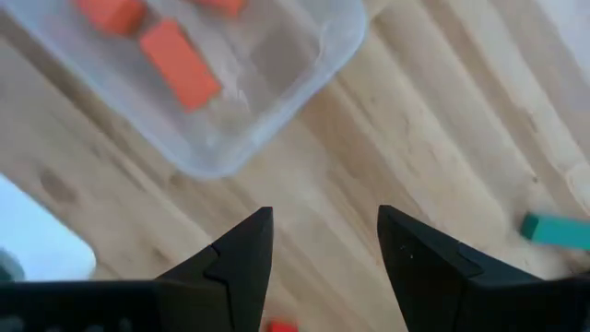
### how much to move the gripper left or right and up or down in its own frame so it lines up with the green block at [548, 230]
Go 0.226 meters to the right and 0.100 meters down.

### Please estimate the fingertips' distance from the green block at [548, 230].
I'd put it at 0.289 meters.

